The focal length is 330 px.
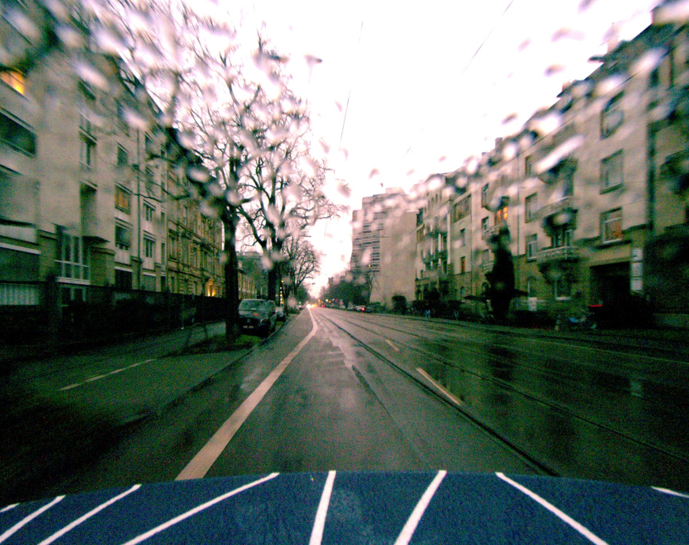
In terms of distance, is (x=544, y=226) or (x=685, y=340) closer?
(x=685, y=340)

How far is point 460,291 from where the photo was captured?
41.8 metres

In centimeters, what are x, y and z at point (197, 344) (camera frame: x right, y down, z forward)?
(-563, 274, 1200)

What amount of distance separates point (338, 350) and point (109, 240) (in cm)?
1825

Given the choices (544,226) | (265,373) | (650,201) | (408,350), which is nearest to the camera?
(265,373)

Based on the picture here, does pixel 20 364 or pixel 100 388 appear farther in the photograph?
pixel 20 364

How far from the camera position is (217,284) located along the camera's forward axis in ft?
146

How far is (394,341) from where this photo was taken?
13496 millimetres

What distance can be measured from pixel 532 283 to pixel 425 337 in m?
19.1

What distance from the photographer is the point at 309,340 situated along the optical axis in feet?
47.7

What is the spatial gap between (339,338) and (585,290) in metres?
18.3

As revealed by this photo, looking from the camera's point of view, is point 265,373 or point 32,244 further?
point 32,244

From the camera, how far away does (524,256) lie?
29.9 meters

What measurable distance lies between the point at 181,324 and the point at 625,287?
28.5 meters

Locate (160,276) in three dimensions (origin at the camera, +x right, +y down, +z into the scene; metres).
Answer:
(-15.95, 0.43, 27.80)

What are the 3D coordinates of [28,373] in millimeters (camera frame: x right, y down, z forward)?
(-7136, 2282, 6907)

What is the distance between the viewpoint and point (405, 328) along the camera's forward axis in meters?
20.3

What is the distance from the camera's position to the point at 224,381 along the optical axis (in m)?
7.19

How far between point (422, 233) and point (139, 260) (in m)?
44.5

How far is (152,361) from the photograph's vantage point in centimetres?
884

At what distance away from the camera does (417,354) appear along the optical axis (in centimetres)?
1013

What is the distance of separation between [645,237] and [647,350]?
10842 millimetres

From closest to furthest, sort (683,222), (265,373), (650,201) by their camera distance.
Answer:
(265,373), (683,222), (650,201)
